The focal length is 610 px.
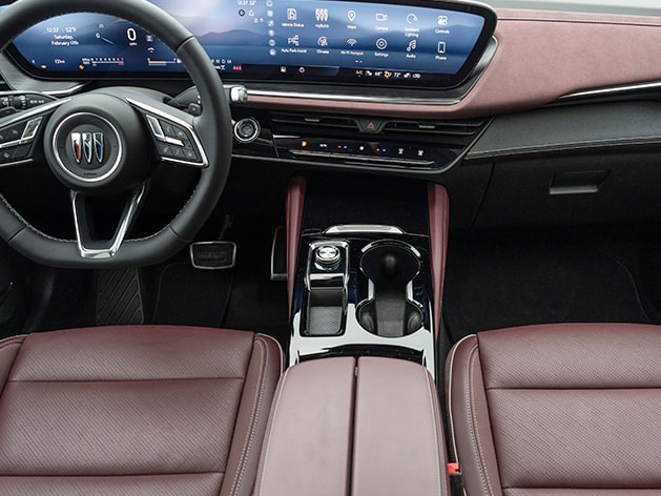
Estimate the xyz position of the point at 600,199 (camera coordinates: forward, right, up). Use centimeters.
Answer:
(149, 67, 12)

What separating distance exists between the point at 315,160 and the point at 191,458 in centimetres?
68

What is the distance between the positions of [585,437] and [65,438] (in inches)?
34.3

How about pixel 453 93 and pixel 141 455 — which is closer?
pixel 141 455

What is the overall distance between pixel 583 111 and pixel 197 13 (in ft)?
2.65

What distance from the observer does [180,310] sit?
1.86 metres

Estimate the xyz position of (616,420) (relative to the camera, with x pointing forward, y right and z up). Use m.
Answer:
(1.00, 0.48, -0.29)

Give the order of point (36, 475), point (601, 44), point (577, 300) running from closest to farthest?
point (36, 475), point (601, 44), point (577, 300)

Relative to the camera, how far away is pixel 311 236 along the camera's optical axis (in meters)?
1.34

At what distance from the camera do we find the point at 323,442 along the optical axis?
75 centimetres

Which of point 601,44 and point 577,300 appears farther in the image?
point 577,300

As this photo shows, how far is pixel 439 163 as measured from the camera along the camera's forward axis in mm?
1337

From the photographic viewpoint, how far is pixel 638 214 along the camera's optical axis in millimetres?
1567

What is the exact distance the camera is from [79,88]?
1294 millimetres

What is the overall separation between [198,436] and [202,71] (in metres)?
0.59

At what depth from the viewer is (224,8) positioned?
47.3 inches

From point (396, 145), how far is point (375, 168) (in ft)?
0.23

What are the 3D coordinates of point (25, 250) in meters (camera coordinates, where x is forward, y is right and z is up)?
(1.04, -0.50, -0.01)

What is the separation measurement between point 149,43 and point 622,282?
1.49 m

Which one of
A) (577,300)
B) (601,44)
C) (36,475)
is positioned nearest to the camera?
(36,475)

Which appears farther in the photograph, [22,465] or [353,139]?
[353,139]

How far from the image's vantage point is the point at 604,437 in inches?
38.7

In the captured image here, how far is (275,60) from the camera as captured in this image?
1.24 metres
